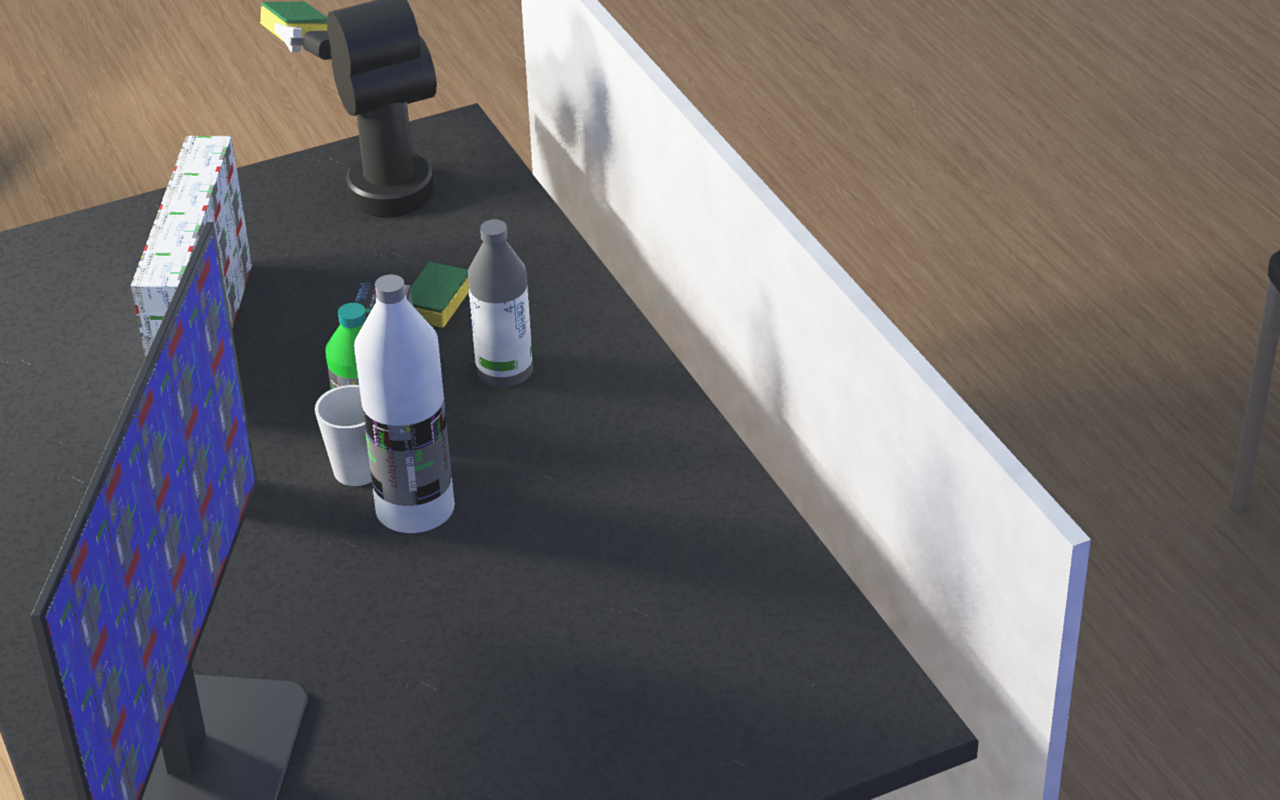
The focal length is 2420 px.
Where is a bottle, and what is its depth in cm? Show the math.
Pixel: (404, 413)
Edge pixels: (363, 408), (443, 399)
Span in pixels = √((443 − 363)² + (408 − 399)²) = 81 px
True span ≈ 8.5 cm
Distance from the camera = focal length × true span / span in pixels = 2420 × 8.5 / 81 = 254.0 cm
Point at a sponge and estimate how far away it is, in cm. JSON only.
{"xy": [292, 16], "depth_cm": 334.3}
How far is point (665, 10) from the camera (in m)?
4.799
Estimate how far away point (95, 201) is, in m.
4.336
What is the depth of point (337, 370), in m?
2.725
